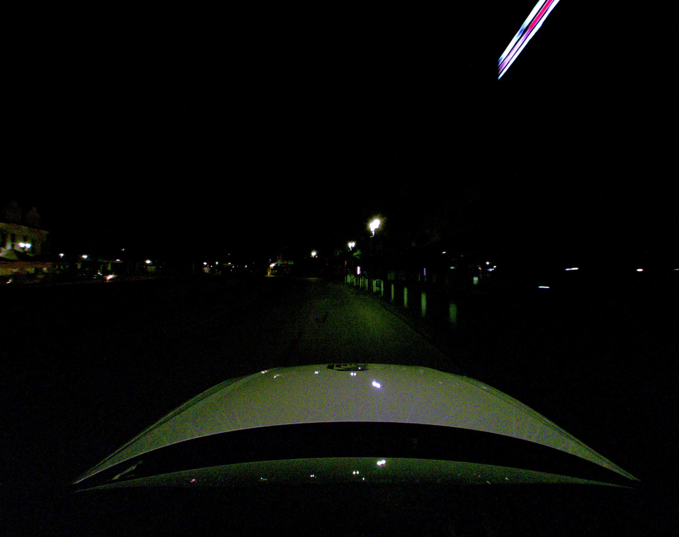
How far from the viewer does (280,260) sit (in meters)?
71.0

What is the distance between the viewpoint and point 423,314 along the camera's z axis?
7.59 m

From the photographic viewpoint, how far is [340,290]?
18742 millimetres

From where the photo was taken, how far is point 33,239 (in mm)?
36505

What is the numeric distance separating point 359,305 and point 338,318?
9.24ft

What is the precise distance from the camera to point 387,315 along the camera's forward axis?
28.1 feet

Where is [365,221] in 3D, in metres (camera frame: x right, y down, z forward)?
(2.80, -5.90, 33.34)

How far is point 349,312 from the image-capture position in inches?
365

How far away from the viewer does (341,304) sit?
11.5 m

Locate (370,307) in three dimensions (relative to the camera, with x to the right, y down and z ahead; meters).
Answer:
(1.09, 1.63, 10.46)

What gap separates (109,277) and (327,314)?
201 ft

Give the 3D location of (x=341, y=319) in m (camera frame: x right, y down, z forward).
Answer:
(-0.08, 1.61, 7.84)

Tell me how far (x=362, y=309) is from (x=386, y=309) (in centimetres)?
91

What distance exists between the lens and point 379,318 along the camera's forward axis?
8.04 meters

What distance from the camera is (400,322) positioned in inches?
287

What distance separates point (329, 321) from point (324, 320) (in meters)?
0.23

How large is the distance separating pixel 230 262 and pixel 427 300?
64.2m
